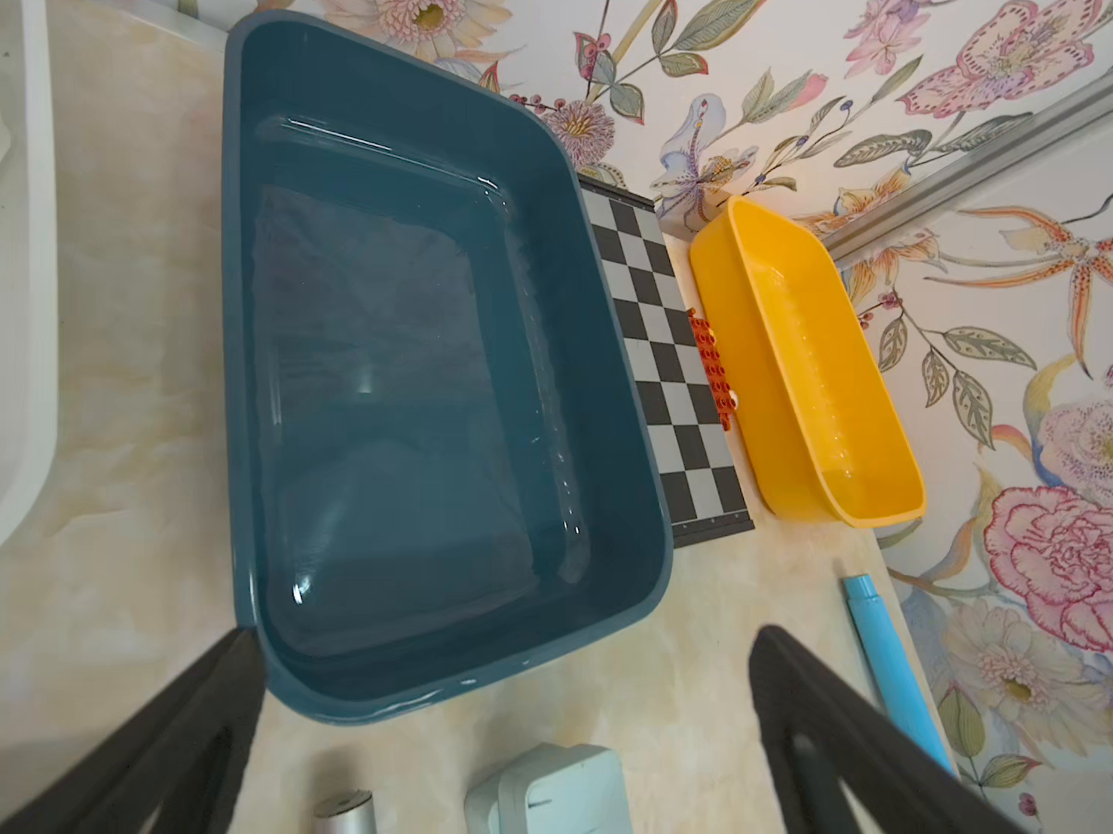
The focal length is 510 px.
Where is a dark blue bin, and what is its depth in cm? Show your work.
Location: (453, 534)
Endpoints: (427, 64), (459, 692)
Apparent size = √((459 - 427)² + (692 - 64)²) = 629 px
Real size ≈ 35.1 cm
Distance from the camera = focal length · real size / apparent size = 510 · 35.1 / 629 = 28.5 cm
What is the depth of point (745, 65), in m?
0.462
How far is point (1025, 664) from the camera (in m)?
0.553
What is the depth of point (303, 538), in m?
0.262
